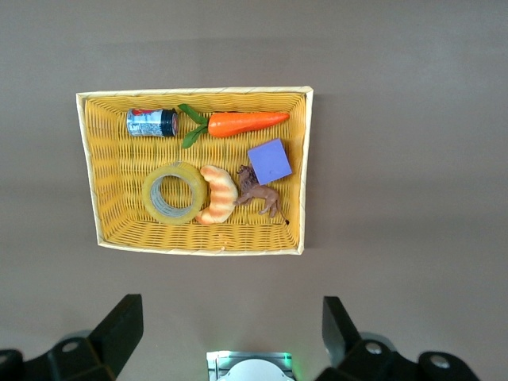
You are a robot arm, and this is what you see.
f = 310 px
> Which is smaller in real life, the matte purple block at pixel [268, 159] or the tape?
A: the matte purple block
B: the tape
A
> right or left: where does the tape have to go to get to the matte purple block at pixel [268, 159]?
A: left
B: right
B
